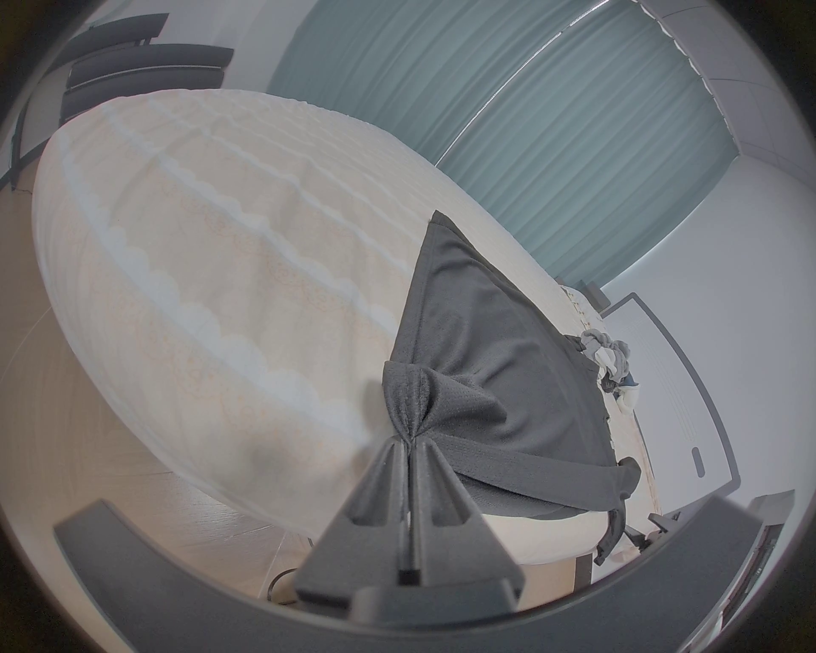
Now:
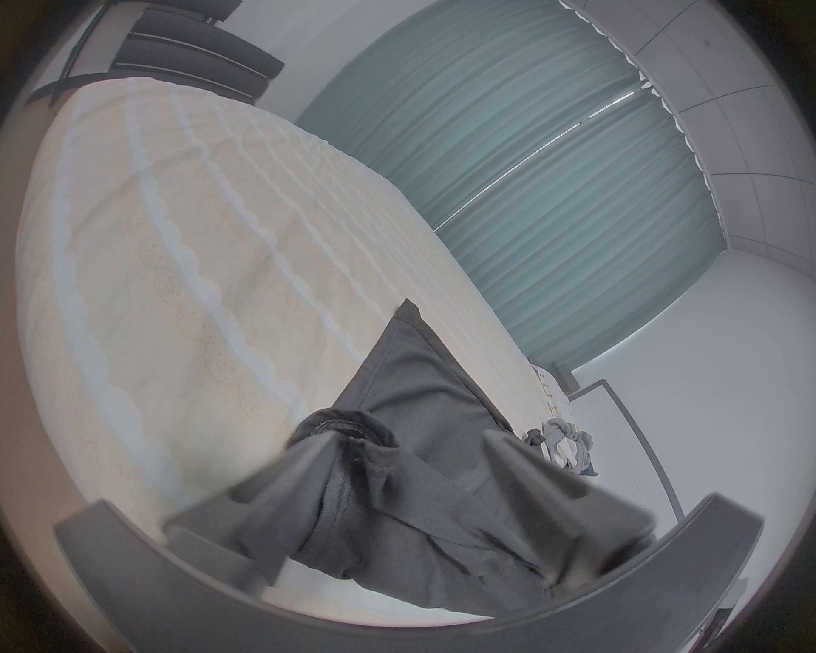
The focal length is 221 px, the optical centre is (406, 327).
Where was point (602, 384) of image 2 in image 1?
[633, 298]
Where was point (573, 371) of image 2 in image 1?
[602, 288]
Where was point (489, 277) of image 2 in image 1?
[500, 203]
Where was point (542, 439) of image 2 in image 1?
[582, 347]
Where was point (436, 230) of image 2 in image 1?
[437, 164]
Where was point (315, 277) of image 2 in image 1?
[341, 205]
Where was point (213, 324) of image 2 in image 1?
[268, 243]
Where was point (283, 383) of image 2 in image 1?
[340, 282]
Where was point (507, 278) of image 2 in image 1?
[519, 200]
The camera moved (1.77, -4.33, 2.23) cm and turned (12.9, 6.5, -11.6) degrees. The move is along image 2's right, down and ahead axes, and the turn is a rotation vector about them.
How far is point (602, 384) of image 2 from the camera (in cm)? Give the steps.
Same point in image 1: (633, 298)
Lens distortion: too large to triangulate
Depth ≈ 140.5 cm
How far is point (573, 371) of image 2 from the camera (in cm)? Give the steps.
Same point in image 1: (602, 288)
Lens distortion: too large to triangulate
Depth ≈ 178.0 cm
